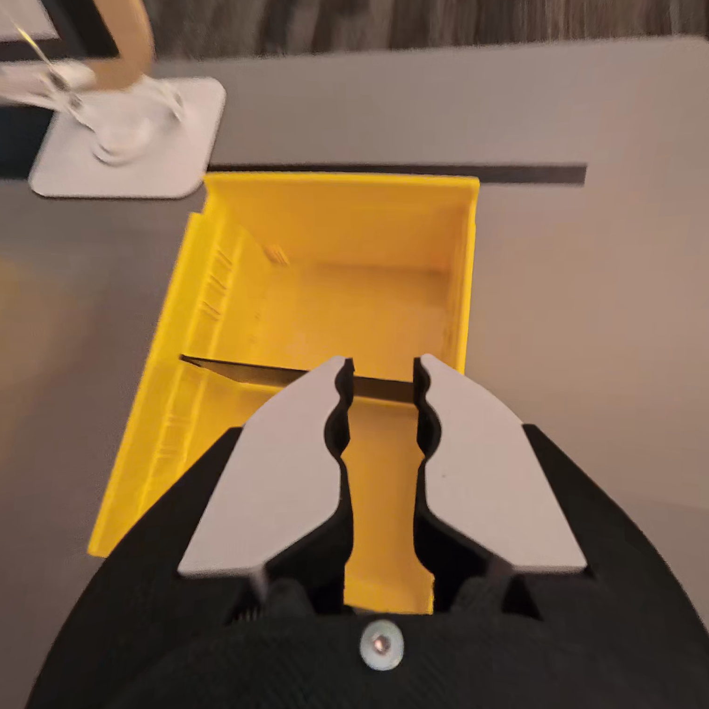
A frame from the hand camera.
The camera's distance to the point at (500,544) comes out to 6.2 centimeters.
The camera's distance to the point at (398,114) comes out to 43.1 centimeters.
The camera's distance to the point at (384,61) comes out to 45.9 centimeters.
